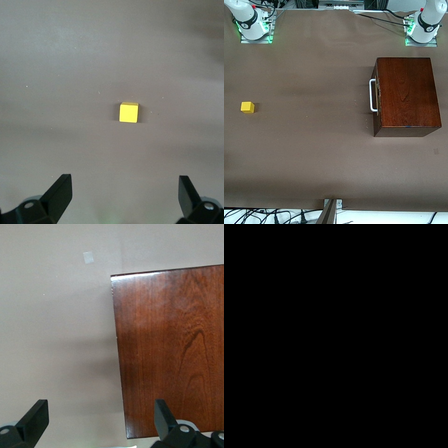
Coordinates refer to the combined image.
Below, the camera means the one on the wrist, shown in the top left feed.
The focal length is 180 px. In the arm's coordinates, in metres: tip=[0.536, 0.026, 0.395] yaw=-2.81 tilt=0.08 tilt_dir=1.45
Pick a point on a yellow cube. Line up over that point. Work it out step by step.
Yellow cube: at (129, 113)
Where the gripper would land: (138, 111)
Offset right in the image: about -0.024 m
Offset up in the image: about -0.005 m
Image right, in the arm's axes = (cos(yaw), sin(yaw)) = (cos(-2.81), sin(-2.81)) = (-0.946, -0.326)
Image up, in the arm's axes = (-sin(yaw), cos(yaw)) = (0.326, -0.946)
Move = offset right * image right + offset up * image up = -0.024 * (-0.946, -0.326) + (-0.005) * (0.326, -0.946) = (0.021, 0.013) m
New position = tip + move = (0.536, 0.026) + (0.021, 0.013) = (0.557, 0.039) m
Distance to move = sqrt(0.021^2 + 0.013^2) = 0.025 m
Lined up before the move (within 0.02 m)? 0.025 >= 0.02, so no
